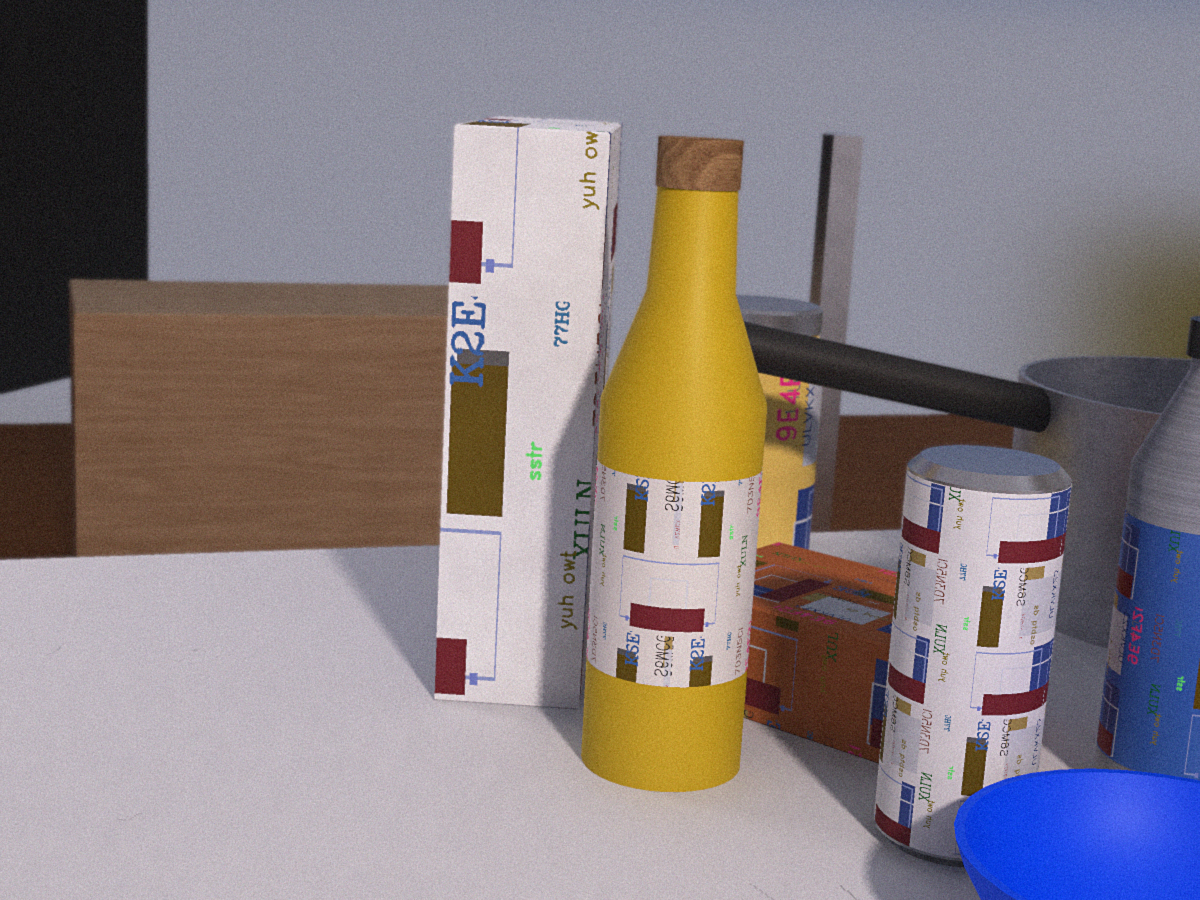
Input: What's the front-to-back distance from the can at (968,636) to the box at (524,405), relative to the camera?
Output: Approximately 11.6 cm
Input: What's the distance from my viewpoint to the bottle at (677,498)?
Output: Approximately 59.0 cm
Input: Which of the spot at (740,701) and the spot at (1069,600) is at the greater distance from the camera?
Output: The spot at (1069,600)
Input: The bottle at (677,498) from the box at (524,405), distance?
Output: Approximately 9.8 cm
